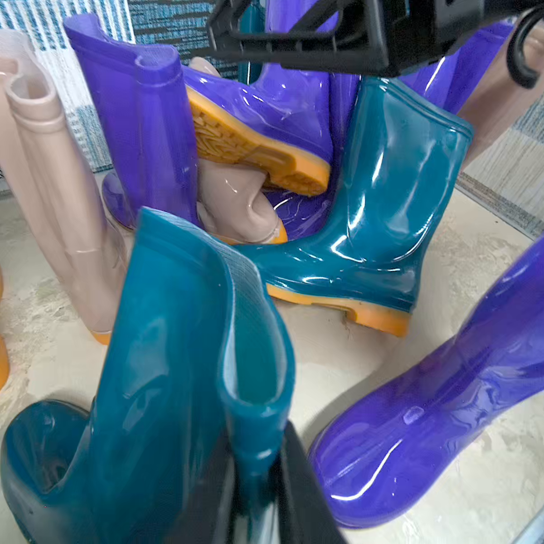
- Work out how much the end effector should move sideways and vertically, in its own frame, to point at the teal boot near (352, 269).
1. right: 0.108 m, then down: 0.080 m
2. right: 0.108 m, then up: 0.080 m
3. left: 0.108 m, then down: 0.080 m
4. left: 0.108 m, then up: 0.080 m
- 1
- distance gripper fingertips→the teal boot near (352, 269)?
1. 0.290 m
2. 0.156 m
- 1
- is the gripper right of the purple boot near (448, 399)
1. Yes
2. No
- 2
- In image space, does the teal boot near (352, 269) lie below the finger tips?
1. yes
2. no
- 2
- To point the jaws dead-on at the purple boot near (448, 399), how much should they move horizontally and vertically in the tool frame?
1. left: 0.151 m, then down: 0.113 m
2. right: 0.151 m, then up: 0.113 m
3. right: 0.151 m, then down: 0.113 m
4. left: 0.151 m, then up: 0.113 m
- 3
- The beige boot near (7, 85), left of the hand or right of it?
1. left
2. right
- 1
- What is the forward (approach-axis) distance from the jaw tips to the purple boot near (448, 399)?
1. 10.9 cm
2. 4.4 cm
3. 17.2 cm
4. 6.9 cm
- 1
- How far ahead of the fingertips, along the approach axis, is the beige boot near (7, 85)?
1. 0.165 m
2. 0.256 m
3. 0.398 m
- 1
